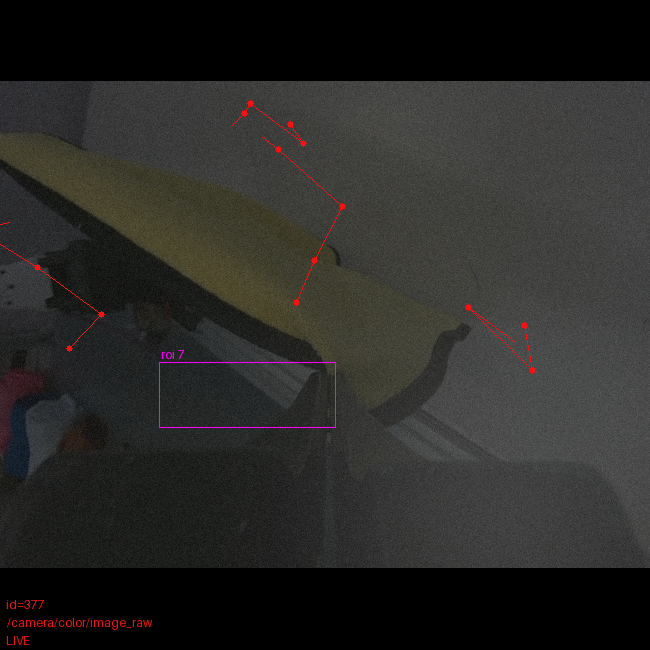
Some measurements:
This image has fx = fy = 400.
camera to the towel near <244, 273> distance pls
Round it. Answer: around 0.16 m
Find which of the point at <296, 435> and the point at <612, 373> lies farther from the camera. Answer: the point at <612, 373>
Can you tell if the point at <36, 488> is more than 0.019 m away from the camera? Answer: yes
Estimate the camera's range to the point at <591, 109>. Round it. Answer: around 0.31 m
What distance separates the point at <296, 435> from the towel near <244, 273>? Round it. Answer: around 0.09 m
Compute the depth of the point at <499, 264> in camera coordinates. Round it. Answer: around 0.36 m
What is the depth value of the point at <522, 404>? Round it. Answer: around 0.36 m
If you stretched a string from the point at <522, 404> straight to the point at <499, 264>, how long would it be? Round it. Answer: around 0.13 m
